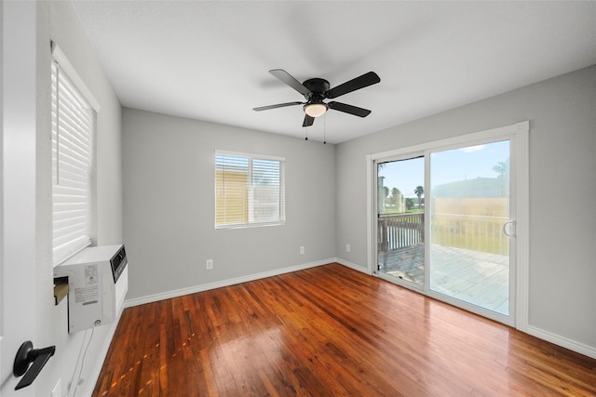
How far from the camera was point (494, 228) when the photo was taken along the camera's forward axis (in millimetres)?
2453

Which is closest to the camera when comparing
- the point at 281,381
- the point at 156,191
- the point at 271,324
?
the point at 281,381

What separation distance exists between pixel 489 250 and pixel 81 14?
4025 millimetres

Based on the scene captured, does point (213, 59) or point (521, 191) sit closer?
point (213, 59)

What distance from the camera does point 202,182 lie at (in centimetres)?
313

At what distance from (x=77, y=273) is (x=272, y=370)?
1.45 m

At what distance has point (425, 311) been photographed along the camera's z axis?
258cm

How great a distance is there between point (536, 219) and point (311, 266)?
307cm

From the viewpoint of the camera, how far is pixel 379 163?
12.4 ft

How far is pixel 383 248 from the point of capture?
3736 millimetres

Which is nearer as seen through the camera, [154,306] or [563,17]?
[563,17]

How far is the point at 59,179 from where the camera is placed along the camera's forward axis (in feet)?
4.07

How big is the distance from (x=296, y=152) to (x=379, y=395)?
336cm

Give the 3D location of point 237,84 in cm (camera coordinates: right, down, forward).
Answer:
(-59, -111, 216)

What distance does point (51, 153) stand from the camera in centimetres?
105

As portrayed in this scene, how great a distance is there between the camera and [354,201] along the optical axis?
4.11m

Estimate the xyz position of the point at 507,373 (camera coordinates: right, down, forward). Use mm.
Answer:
(1579, 1316, 1681)

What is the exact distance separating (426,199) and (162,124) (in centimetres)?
363

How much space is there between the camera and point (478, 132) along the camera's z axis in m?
2.52

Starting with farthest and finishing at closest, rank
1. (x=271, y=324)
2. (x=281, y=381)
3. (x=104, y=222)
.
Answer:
1. (x=271, y=324)
2. (x=104, y=222)
3. (x=281, y=381)

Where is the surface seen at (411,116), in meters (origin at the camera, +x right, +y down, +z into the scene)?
(1.53, -1.10, 3.01)

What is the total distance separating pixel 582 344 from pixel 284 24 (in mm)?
3460

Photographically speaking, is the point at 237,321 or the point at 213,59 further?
the point at 237,321
